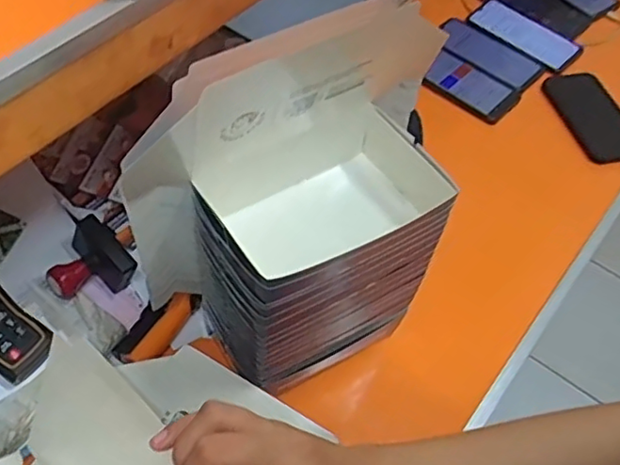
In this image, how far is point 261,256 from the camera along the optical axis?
0.58 metres

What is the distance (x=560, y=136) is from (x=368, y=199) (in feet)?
1.59

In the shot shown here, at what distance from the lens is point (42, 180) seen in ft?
2.21

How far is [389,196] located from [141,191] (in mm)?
227

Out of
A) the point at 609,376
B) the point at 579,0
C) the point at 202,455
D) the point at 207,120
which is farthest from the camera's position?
the point at 609,376

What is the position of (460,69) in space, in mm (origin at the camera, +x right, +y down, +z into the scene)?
(216, -238, 936)

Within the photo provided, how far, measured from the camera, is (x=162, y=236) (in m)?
0.51

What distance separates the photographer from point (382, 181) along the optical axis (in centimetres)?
56.5

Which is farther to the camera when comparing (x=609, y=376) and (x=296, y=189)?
(x=609, y=376)

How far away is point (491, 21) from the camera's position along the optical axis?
3.237ft

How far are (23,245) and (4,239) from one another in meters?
0.02

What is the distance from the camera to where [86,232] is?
0.63 metres

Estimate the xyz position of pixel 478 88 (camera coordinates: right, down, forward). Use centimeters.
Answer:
(24.1, -20.7, 93.2)

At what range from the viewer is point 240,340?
0.55m

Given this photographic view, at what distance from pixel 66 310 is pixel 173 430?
35.5cm

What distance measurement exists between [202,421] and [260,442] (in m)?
0.03

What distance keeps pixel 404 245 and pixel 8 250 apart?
1.307 feet

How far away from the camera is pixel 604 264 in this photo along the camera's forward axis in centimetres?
176.2

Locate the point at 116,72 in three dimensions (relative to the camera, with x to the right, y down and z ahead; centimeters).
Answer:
(-13.4, -11.0, 41.6)

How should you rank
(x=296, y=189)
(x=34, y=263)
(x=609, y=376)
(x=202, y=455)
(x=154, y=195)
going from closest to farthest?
(x=202, y=455), (x=154, y=195), (x=296, y=189), (x=34, y=263), (x=609, y=376)

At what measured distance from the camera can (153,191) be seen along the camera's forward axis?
453mm

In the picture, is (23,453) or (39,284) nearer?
(23,453)
